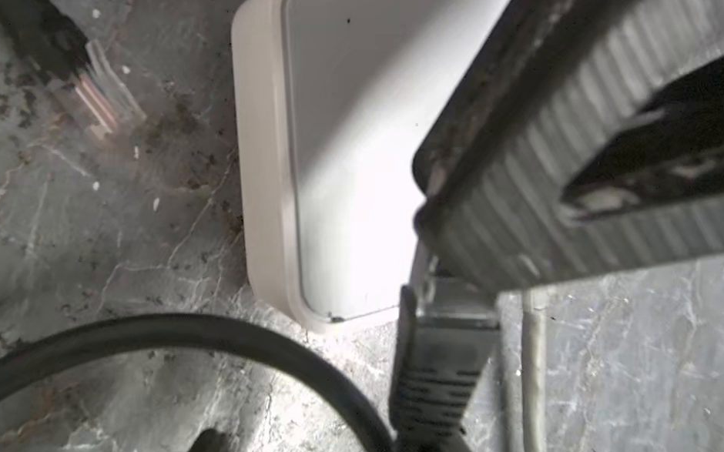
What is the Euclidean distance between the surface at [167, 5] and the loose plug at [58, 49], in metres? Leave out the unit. 0.028
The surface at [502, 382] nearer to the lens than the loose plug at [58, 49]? no
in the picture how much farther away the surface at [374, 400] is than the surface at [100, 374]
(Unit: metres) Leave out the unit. 0.034
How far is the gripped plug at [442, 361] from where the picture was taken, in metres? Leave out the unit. 0.076
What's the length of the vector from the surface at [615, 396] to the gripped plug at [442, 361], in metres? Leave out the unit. 0.147
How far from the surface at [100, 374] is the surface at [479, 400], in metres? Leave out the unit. 0.108
